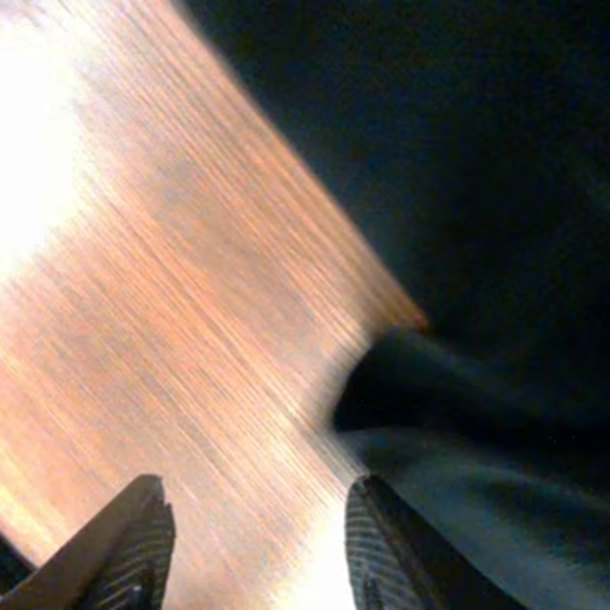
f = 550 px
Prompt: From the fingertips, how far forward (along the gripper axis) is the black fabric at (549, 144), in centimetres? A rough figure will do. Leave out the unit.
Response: 2

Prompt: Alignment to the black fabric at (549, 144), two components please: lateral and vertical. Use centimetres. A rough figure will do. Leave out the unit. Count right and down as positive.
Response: [5, -6]

